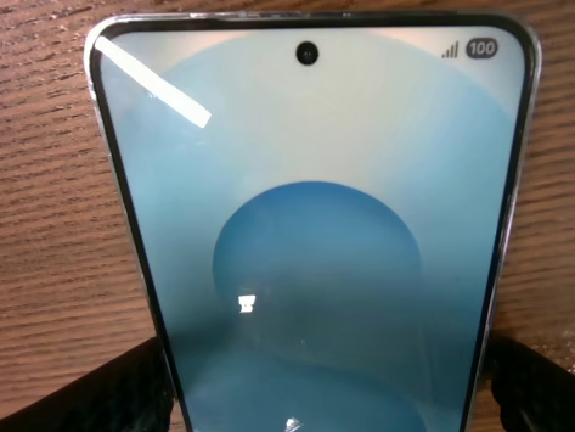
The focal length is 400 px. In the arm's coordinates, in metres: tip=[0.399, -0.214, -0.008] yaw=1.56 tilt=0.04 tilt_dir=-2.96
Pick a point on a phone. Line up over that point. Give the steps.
Phone: pixel (314, 132)
Going straight down, the gripper lands at: (337, 359)
Gap right in the image ≈ -0.005 m
Gap up in the image ≈ 0.055 m
Image right, in the arm's axes = (cos(yaw), sin(yaw)) = (cos(1.56), sin(1.56)) = (0.011, 1.000)
Image up, in the arm's axes = (-sin(yaw), cos(yaw)) = (-1.000, 0.011)
Move = gap right × image right + gap up × image up = -0.005 × (0.011, 1.000) + 0.055 × (-1.000, 0.011) = (-0.055, -0.004) m
New position = tip + move = (0.399, -0.214) + (-0.055, -0.004) = (0.344, -0.218) m
Distance to move = √((-0.055)² + (-0.004)²) = 0.055 m
Lined up before moving (within 0.02 m)? 0.055 ≥ 0.02, so no
